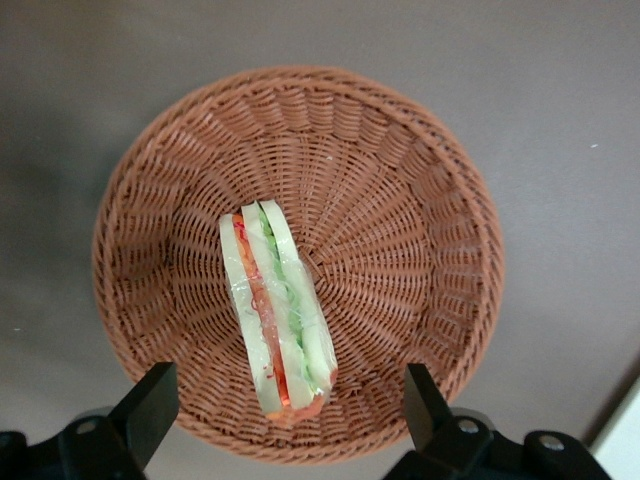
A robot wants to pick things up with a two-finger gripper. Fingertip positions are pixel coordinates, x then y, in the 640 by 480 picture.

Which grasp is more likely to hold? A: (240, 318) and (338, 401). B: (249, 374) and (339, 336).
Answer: B

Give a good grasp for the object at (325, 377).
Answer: [[243, 370], [338, 329]]

